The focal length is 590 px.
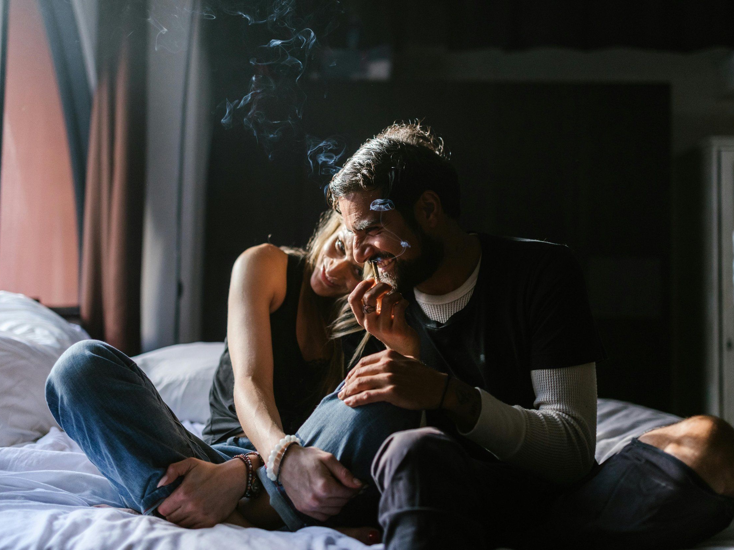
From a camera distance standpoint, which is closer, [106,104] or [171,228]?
[106,104]

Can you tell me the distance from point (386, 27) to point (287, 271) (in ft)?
6.42

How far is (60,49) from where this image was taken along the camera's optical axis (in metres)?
2.71

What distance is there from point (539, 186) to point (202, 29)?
192 cm

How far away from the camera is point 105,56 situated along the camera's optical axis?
2.49m

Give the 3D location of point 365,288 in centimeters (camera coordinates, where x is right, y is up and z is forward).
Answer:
(0, -3, 124)

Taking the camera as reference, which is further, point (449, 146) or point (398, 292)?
point (449, 146)

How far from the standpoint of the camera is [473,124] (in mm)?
3244

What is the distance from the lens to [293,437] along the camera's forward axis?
3.33ft

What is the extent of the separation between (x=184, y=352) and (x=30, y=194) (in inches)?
45.3

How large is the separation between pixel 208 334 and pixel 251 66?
1420 millimetres

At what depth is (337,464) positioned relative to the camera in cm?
92

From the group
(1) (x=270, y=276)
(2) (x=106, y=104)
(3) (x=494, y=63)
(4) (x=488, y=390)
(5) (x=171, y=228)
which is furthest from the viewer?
(3) (x=494, y=63)

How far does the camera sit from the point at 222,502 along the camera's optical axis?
100 cm

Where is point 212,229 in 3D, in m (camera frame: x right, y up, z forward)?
(-0.83, 0.24, 3.22)

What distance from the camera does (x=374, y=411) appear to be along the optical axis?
92 centimetres

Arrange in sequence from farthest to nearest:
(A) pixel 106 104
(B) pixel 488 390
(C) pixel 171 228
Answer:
(C) pixel 171 228 > (A) pixel 106 104 > (B) pixel 488 390

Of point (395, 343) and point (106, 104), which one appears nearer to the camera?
point (395, 343)

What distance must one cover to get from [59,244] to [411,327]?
7.35 feet

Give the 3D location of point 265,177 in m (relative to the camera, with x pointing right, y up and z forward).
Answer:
(-0.55, 0.53, 3.22)

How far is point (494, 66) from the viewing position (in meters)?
3.74

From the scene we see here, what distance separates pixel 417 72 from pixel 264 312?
274 centimetres

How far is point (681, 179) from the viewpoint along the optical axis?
364 centimetres
